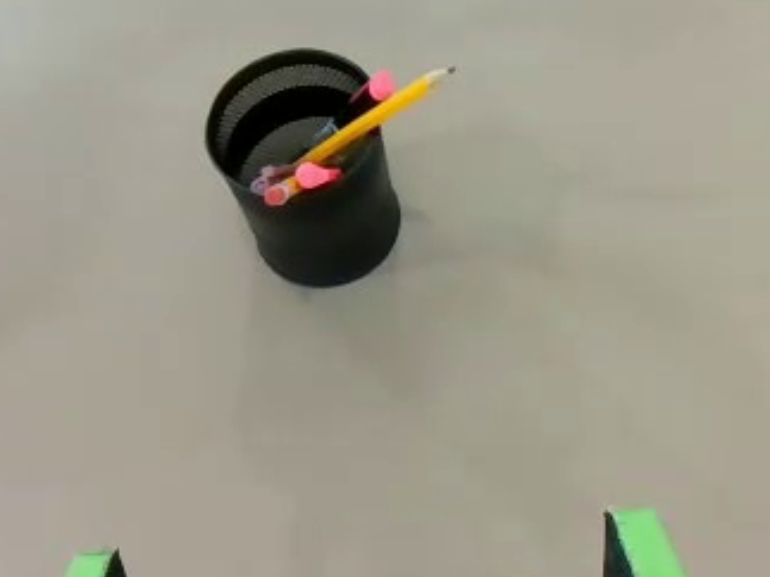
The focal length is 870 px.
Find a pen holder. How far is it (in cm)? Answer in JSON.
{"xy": [332, 234], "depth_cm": 41.7}
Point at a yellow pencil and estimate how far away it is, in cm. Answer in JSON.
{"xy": [337, 144], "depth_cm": 36.3}
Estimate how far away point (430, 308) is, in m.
0.45
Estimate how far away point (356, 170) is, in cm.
38.1
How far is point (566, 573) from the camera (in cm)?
39.2
